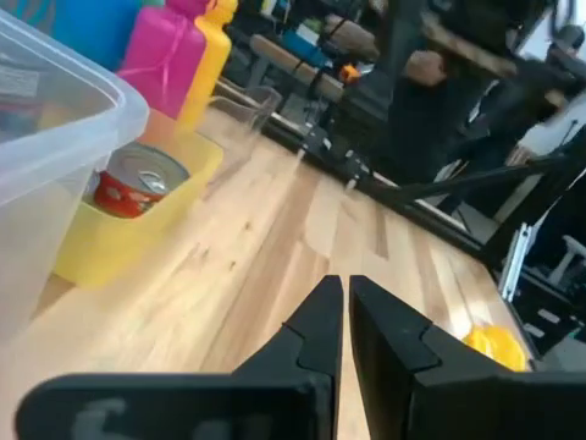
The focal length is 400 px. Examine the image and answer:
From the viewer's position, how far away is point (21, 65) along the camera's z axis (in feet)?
0.585

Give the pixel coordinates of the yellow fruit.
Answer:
(495, 346)

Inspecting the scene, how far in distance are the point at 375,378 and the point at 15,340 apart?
0.741 ft

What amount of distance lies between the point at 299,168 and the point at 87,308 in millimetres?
470

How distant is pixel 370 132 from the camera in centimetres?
69.9

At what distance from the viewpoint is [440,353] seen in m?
0.062

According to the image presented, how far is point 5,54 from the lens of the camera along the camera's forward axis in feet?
0.584

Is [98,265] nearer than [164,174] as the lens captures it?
Yes

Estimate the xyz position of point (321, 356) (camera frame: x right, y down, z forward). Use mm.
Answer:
(5, 22, 62)

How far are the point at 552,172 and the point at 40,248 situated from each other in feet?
2.470

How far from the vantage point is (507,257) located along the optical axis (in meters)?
0.737

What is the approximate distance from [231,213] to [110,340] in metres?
0.220

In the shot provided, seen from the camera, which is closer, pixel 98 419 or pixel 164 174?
pixel 98 419

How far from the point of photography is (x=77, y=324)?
0.248 metres

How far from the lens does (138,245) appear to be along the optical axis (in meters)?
0.292

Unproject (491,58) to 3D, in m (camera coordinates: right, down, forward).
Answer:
(0.152, -0.124, 0.294)

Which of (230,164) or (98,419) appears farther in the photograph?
(230,164)

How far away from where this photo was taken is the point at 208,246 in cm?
37.9
